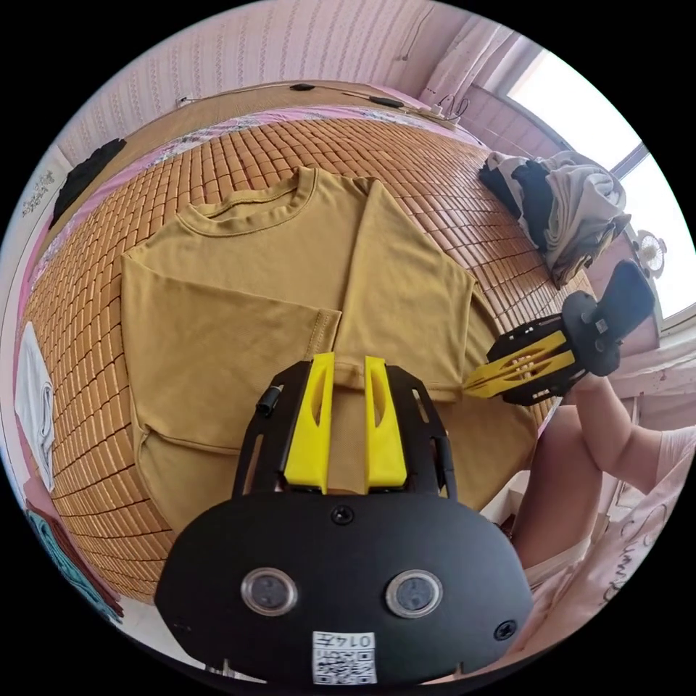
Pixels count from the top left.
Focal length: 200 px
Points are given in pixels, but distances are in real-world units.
- Euclidean distance point (454, 208) to point (486, 292): 20.8 centimeters
- direct distance point (436, 315)–point (290, 212): 24.6 centimeters
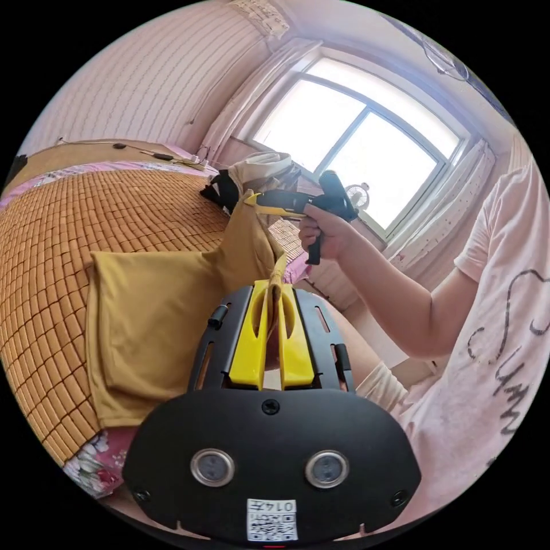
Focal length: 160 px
- Euclidean distance point (231, 199) to point (375, 160): 184.1 centimeters
- direct distance point (345, 303)–point (341, 148): 195.1 centimeters
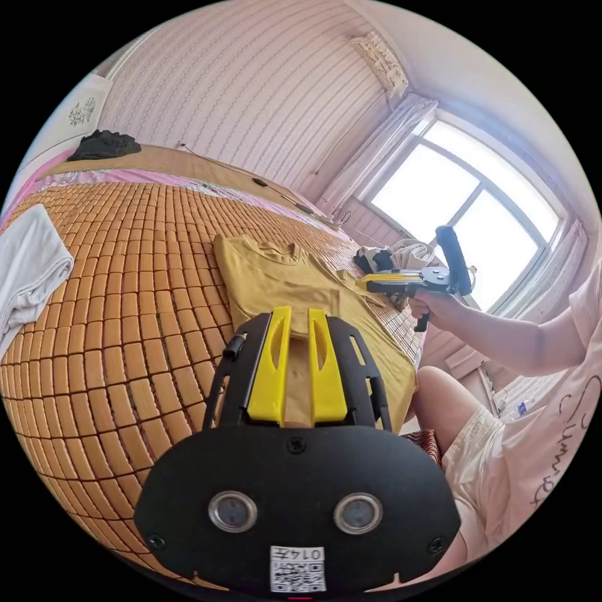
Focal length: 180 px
- Euclidean distance point (375, 267) to point (385, 195): 190.7 centimeters
- direct distance point (185, 433)–point (402, 191): 289.0 centimeters
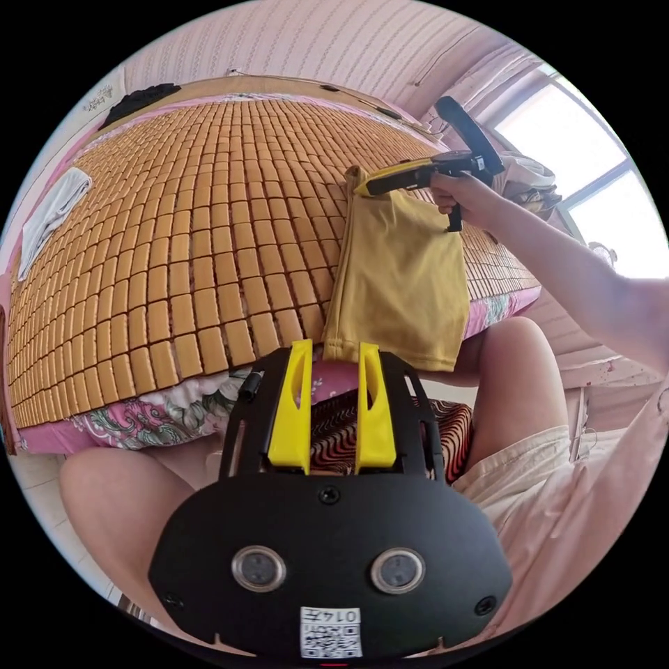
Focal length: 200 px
- Euclidean distance point (488, 389) to point (374, 456): 40.6 centimeters
- direct distance point (338, 201)–point (297, 488): 34.6 centimeters
